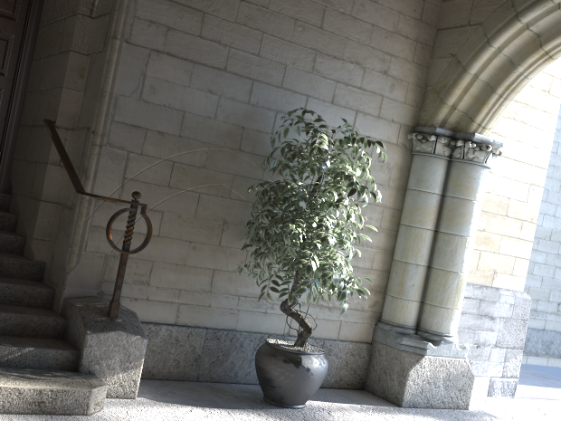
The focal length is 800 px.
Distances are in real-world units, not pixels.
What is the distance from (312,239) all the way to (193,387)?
1029mm

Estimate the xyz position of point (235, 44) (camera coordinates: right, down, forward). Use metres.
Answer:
(-0.24, -0.91, 4.45)

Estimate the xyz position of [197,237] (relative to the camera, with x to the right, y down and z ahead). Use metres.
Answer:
(-0.45, 0.15, 4.44)

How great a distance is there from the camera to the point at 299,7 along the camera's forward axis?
182 inches

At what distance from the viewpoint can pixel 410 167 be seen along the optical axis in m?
5.16

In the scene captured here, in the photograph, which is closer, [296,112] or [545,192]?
[296,112]

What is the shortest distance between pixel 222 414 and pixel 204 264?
903mm

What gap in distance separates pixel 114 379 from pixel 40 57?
6.94 feet

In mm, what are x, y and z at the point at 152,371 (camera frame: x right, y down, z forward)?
(-686, 867, 4362)

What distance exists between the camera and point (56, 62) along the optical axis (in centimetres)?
458

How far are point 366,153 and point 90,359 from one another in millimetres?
1872

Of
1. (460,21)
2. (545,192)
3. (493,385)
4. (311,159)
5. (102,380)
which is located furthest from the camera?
(545,192)

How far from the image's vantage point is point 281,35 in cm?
459

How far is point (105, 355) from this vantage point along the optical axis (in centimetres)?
380

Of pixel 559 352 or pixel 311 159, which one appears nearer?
pixel 311 159

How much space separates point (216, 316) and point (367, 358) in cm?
113

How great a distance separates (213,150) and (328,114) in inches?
30.9

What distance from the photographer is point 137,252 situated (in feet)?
12.9

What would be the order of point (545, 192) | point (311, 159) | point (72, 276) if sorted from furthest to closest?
point (545, 192)
point (311, 159)
point (72, 276)

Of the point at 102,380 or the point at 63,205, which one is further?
the point at 63,205

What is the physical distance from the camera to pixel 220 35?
14.4 ft

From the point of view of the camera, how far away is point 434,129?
497 cm

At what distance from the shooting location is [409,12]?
504 centimetres
